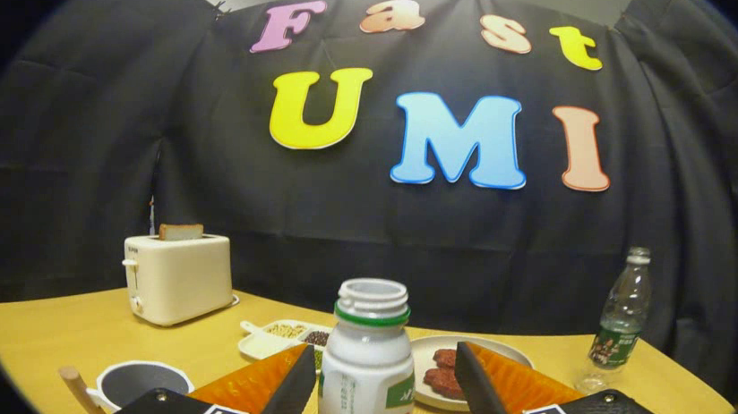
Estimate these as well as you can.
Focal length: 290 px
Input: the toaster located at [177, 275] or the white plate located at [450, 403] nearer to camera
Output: white plate
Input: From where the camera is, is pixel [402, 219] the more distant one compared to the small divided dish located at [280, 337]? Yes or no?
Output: yes
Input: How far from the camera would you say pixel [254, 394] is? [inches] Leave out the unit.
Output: 3.3
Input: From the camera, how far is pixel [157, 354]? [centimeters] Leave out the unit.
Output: 30.4
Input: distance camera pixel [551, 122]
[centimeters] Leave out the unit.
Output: 67.7
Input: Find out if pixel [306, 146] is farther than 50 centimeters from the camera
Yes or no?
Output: yes
